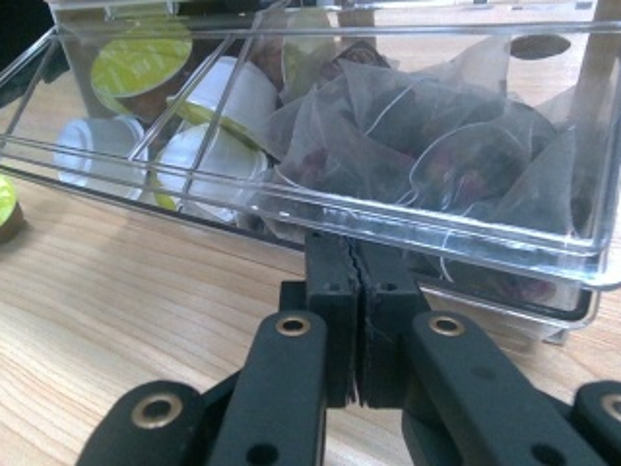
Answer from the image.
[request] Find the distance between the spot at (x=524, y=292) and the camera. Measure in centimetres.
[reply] 10.5 cm.
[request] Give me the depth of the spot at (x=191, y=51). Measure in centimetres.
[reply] 19.6 cm.
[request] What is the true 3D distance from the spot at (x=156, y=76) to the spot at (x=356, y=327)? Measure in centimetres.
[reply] 16.3 cm.
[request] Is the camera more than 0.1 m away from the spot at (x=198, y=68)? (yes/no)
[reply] Yes.
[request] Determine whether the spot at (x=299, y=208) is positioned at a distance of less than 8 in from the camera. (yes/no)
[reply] Yes.
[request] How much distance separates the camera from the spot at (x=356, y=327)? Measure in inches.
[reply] 3.2 in.
